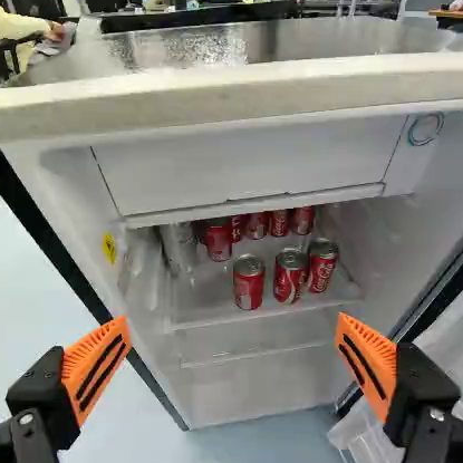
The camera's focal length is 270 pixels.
1. Would the red can at (248, 280) make it through a 2 cm-wide passage?
1: Yes 2: No
2: No
2. how long the red can at (248, 280) is?
1: 5 cm 2: 11 cm
2: 11 cm
